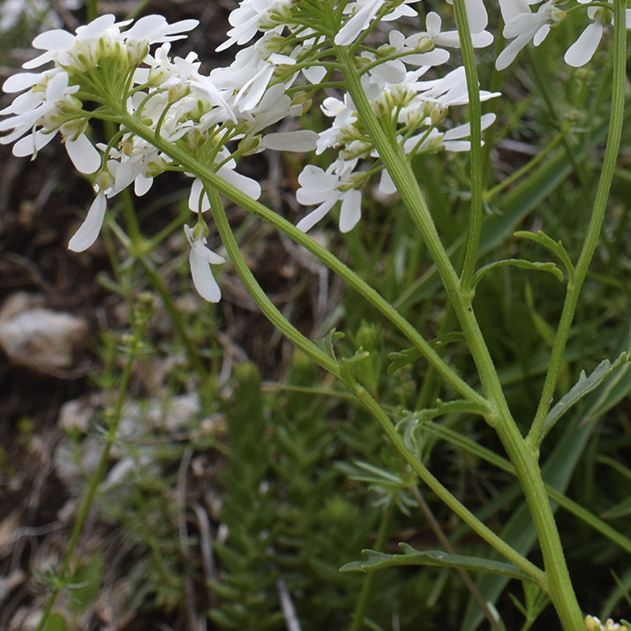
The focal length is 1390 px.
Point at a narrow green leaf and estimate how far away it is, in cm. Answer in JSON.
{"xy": [429, 559], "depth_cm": 16.9}
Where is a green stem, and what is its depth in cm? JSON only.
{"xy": [594, 216], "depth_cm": 17.4}
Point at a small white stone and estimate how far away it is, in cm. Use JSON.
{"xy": [39, 335], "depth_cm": 39.4}
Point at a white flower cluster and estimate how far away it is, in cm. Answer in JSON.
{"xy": [360, 40], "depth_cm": 18.2}
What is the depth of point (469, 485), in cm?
30.7
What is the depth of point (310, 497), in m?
0.28
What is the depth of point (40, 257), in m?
0.43
